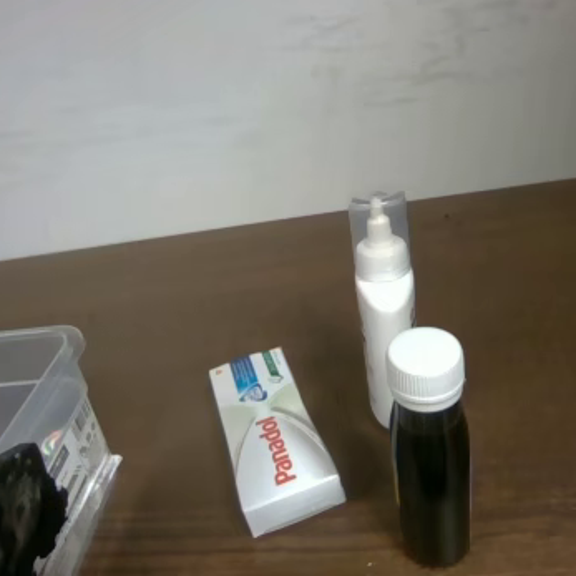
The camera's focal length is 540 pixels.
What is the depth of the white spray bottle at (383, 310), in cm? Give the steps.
Physical span ≈ 2.9 cm
Endpoints: (359, 313), (414, 308)
Span in the image = √((414 - 359)² + (313 - 308)²) = 55 px
Depth = focal length · physical span / span in the image = 540 · 2.9 / 55 = 28.5 cm
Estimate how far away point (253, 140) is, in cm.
60.3
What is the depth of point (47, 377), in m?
0.26
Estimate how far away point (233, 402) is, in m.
0.33
